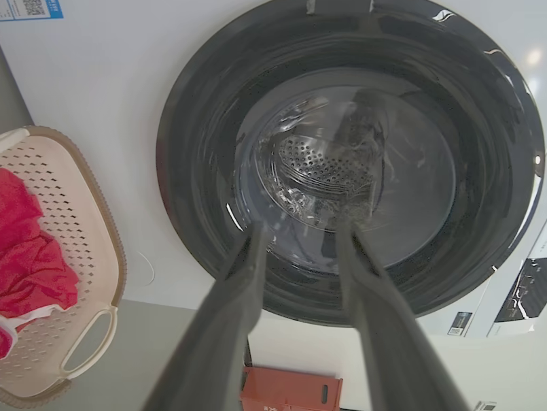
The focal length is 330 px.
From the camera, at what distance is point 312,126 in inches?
18.44

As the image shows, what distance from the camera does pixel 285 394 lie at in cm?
183.7

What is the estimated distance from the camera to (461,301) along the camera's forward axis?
1.828ft

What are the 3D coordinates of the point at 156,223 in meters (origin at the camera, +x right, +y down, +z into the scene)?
(-0.201, 0.031, 0.598)

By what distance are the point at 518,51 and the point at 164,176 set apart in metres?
0.48

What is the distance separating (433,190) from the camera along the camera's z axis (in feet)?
1.52

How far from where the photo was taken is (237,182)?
53.4 cm

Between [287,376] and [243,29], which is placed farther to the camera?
[287,376]

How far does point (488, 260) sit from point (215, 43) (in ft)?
1.54

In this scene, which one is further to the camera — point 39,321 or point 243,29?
point 39,321

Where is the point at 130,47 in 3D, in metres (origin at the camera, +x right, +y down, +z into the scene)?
(-0.179, -0.198, 0.435)

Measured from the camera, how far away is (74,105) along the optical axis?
0.50 m

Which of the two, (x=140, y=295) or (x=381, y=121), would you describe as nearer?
(x=381, y=121)

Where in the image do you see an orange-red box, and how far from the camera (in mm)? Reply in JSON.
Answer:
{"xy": [289, 401], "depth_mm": 1807}

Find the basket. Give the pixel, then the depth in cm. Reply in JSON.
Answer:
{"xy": [75, 219], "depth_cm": 55.0}

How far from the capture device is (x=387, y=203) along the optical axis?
51.8cm

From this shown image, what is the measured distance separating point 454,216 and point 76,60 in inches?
22.01

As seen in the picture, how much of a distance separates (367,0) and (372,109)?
0.414 ft

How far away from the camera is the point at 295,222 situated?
0.58 m
